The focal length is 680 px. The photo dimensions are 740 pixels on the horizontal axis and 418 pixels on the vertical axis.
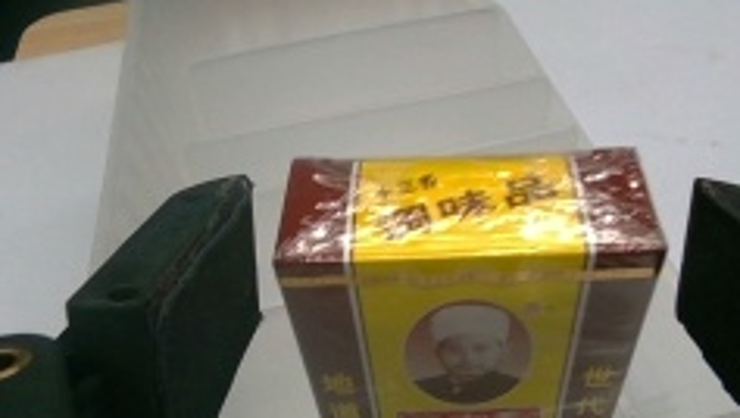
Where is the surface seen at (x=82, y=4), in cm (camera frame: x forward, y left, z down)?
(143.5, 60.4, -43.2)

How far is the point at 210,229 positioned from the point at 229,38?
0.217 m

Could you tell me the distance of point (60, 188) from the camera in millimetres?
310

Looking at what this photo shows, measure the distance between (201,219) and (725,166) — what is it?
0.259 meters

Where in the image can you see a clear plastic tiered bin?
(291, 10)

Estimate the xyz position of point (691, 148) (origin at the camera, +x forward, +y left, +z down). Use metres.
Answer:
(0.287, -0.141, -0.027)

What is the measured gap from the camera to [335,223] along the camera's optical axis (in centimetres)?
9.8

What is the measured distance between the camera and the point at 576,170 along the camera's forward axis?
0.110 metres

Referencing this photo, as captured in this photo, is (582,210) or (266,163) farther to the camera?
(266,163)

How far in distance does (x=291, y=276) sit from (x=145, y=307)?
2.5 cm

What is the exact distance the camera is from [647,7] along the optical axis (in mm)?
367

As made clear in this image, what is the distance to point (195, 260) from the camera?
0.077m

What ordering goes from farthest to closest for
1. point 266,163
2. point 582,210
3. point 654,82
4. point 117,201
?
point 654,82, point 266,163, point 117,201, point 582,210

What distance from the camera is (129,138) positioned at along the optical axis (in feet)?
0.619

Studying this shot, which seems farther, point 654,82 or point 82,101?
point 82,101

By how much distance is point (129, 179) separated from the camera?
0.597ft

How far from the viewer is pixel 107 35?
1.395 feet

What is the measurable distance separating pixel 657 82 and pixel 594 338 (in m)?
0.246
